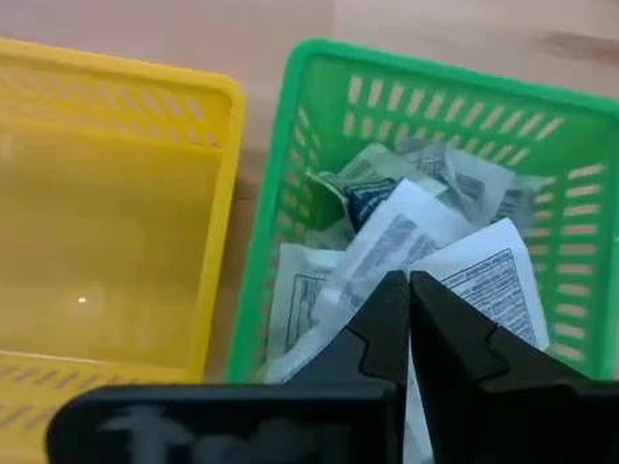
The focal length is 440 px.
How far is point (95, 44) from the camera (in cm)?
18.4
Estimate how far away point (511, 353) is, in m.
0.067
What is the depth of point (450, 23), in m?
0.202
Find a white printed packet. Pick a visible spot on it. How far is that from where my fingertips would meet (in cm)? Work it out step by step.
Where the fingertips would meet: pixel (417, 295), depth ≈ 10.9 cm
White printed packet: pixel (307, 263), depth ≈ 14.1 cm
Ahead = object depth − fingertip depth = 14.1 − 10.9 = 3.2 cm
Right of the fingertips ≈ -3.3 cm
Down from the fingertips ≈ -0.5 cm
Distance = √(ahead² + right² + down²) = √(3.2² + (-3.3)² + (-0.5)²) = 4.6 cm
